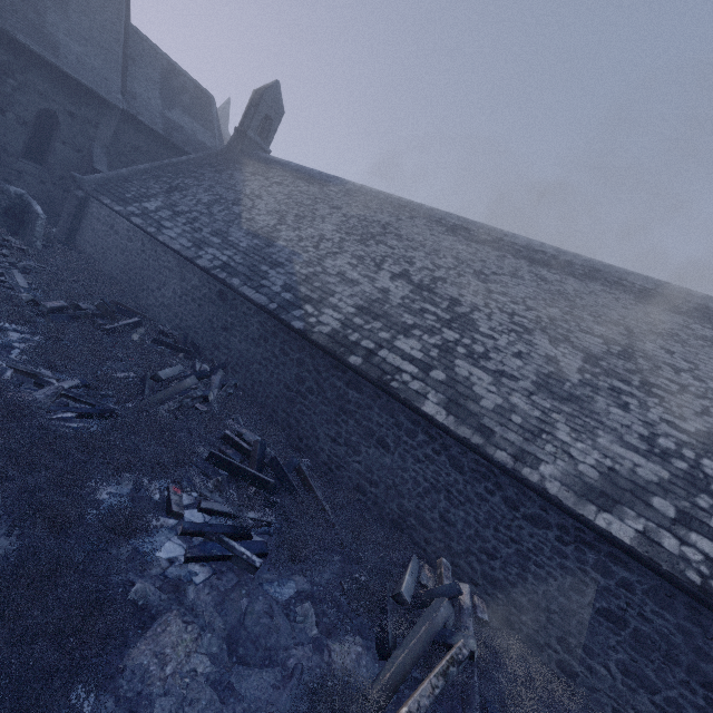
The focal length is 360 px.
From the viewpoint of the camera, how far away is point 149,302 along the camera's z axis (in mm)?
13273

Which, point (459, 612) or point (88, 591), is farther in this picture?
point (459, 612)

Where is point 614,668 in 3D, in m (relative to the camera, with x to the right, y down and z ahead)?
(4.06, 4.92, 5.61)

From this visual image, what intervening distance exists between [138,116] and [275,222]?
39.7 ft

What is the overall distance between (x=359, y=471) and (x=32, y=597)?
227 inches

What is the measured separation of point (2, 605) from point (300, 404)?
6.28m

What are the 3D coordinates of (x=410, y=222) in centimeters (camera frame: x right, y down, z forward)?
(218, -543, 1441)

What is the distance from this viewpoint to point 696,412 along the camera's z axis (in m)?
7.50

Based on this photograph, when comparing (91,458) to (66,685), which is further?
(91,458)

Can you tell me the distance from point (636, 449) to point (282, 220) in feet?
43.4

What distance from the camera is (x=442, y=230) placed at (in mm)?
13977

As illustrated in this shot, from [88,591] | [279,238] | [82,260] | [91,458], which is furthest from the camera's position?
[82,260]

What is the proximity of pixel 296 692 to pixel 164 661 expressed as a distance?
1.50 m

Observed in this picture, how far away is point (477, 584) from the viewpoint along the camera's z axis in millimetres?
6715

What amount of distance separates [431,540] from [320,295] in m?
6.89

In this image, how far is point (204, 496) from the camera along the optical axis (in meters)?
6.05

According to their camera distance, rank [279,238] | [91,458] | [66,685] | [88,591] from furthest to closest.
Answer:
[279,238] → [91,458] → [88,591] → [66,685]

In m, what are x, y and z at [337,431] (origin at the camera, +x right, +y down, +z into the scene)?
(-0.47, 1.82, 8.62)

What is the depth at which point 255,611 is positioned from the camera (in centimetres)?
471

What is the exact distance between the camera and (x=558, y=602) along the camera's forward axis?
6.06 m

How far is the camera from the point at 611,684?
18.4 feet

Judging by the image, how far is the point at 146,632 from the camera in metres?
3.89

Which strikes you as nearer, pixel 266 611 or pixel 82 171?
pixel 266 611
